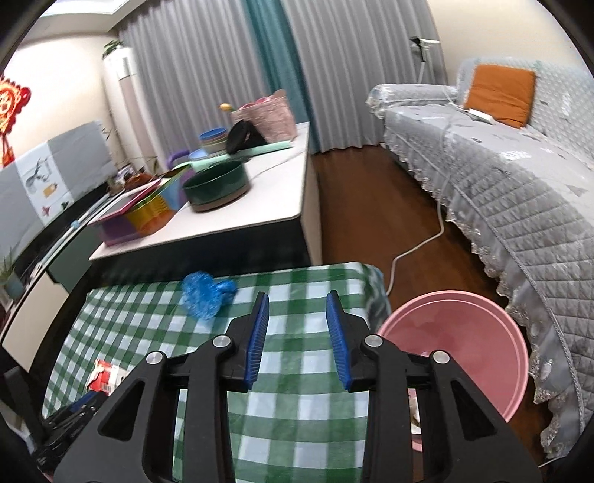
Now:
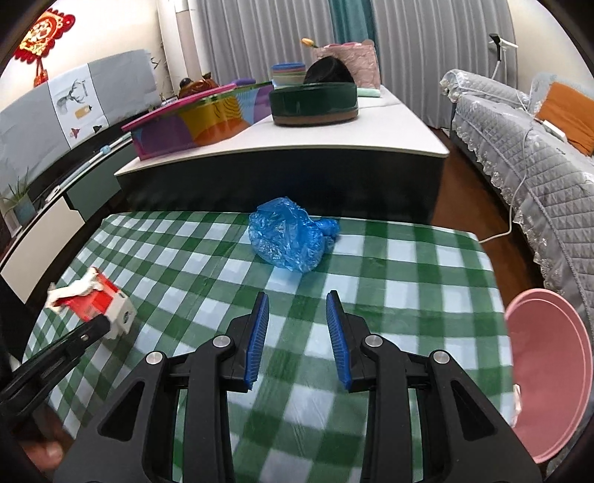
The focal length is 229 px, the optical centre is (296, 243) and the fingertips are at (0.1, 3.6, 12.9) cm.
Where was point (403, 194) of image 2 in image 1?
[290, 246]
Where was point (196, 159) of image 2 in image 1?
[142, 249]
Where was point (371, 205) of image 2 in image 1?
[264, 261]
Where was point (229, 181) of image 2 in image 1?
[167, 261]
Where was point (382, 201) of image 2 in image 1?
[271, 256]
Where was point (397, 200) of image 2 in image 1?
[284, 252]
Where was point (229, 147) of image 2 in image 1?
[161, 238]
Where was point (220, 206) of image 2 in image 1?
[168, 277]
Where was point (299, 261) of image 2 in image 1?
[204, 313]
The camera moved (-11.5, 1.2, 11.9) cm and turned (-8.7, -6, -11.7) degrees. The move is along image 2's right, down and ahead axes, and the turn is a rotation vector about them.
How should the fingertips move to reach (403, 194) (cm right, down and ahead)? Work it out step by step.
Match in image 1: (290, 246)
Lens distortion: too large to triangulate
Depth by eye ≈ 24.3 cm
Right of the camera ≈ 12.5 cm
Down from the camera ≈ -5.8 cm
From the fingertips = (right, down, depth) − fingertips = (12.5, -5.8, 24.3) − (0.1, 3.6, 12.9) = (12.4, -9.4, 11.4) cm
Between the fingers? no
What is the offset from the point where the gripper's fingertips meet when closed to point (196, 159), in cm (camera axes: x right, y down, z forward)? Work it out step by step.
Match in image 1: (142, 249)
Lens distortion: too large to triangulate
Depth by eye ≈ 28.8 cm
Right of the camera ≈ -14.3 cm
Down from the camera ≈ -12.1 cm
From the fingertips = (right, down, depth) − fingertips = (-14.3, -12.1, 28.8) − (0.1, 3.6, 12.9) = (-14.4, -15.7, 15.9) cm
Between the fingers? no
